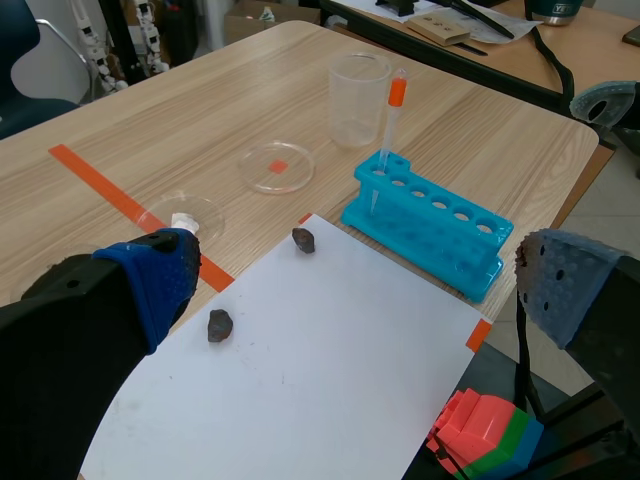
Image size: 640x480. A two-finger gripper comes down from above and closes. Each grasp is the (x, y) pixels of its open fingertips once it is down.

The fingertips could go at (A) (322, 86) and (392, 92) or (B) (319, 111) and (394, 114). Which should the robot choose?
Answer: A

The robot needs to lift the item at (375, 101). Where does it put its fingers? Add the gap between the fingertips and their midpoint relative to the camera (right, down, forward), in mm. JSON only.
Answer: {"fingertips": [[321, 86], [394, 94]], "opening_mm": 90, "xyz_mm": [42, -194, 484]}

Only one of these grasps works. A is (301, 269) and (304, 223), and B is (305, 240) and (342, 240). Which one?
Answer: A

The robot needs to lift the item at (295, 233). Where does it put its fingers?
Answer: [[281, 245], [324, 245]]

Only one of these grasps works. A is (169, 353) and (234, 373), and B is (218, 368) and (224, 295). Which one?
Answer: B

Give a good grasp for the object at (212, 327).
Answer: [[198, 329], [246, 329]]

